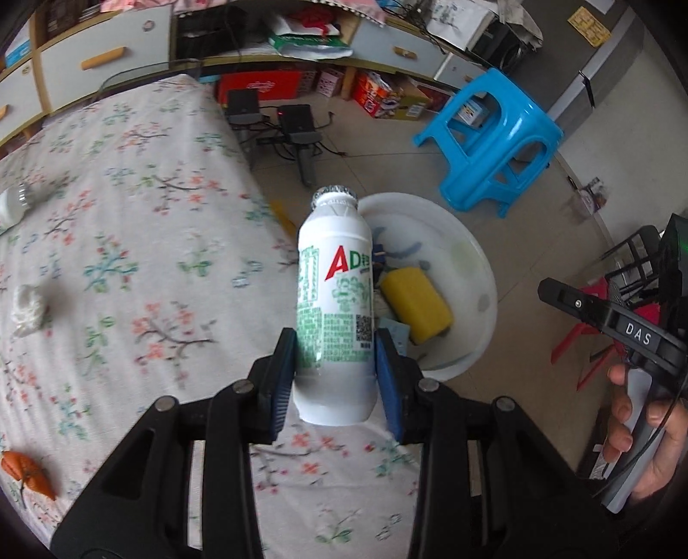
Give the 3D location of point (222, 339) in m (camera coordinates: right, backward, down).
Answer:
(-0.066, -0.145, 0.041)

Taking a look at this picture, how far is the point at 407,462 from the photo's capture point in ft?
0.458

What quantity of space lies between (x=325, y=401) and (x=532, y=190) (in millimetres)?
1779

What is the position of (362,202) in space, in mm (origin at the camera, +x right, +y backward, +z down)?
(27, -244, -64)

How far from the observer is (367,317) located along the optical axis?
0.110 metres

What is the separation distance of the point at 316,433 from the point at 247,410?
86 millimetres

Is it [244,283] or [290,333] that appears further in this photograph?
[244,283]

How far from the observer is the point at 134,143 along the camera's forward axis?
0.179 meters

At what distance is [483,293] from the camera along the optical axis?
10.02 inches

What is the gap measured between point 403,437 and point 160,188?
0.223 meters

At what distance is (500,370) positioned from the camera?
598 millimetres

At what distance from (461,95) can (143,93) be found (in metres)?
0.921

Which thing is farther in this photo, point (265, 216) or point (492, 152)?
point (492, 152)

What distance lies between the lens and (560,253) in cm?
105.3

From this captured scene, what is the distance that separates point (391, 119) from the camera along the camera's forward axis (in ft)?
3.132

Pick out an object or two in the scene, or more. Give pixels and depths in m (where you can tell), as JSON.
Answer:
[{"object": "white drink bottle", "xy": [333, 301], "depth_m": 0.107}, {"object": "tabletop", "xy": [128, 240], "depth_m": 0.147}, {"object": "crumpled white wad", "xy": [28, 310]}, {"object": "white bin", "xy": [481, 275], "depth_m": 0.260}]

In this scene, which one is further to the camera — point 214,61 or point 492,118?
point 492,118

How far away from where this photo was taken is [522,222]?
0.981 m
